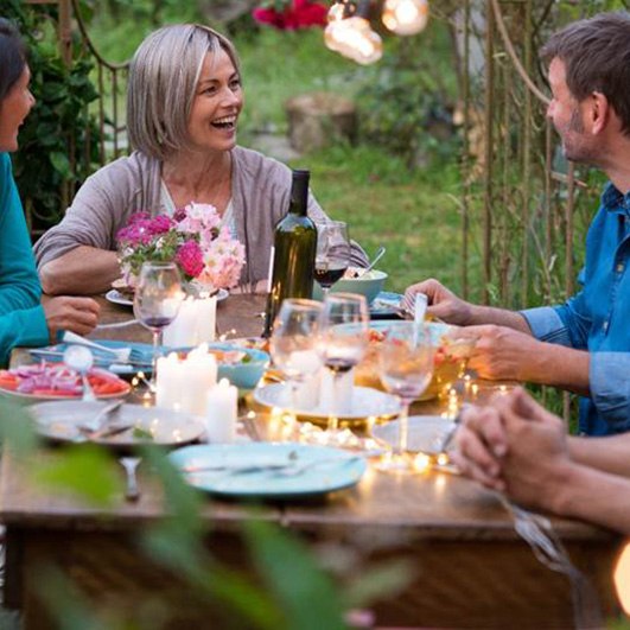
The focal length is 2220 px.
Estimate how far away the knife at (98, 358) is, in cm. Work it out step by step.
Edges: (30, 355), (152, 358)
True size across the line of sight ≈ 22.1 cm
Size in the image = √((152 - 30)² + (358 - 355)²) = 122 px
Distance = focal length × true size / size in the image = 2220 × 22.1 / 122 = 402.1 cm
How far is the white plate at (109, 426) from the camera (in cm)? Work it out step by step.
Edges: (29, 414), (203, 430)
True size across the line of sight ≈ 26.3 cm
Size in the image = √((203 - 29)² + (430 - 414)²) = 175 px
Distance = focal length × true size / size in the image = 2220 × 26.3 / 175 = 333.6 cm
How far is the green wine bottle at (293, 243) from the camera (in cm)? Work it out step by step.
Edges: (292, 171), (275, 320)
True size across the line of sight ≈ 30.1 cm
Size in the image = √((292 - 275)² + (320 - 171)²) = 150 px
Distance = focal length × true size / size in the image = 2220 × 30.1 / 150 = 445.5 cm
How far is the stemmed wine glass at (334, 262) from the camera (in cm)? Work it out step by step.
Edges: (329, 221), (324, 295)
True size across the line of sight ≈ 15.1 cm
Size in the image = √((329 - 324)² + (295 - 221)²) = 74 px
Distance = focal length × true size / size in the image = 2220 × 15.1 / 74 = 453.0 cm
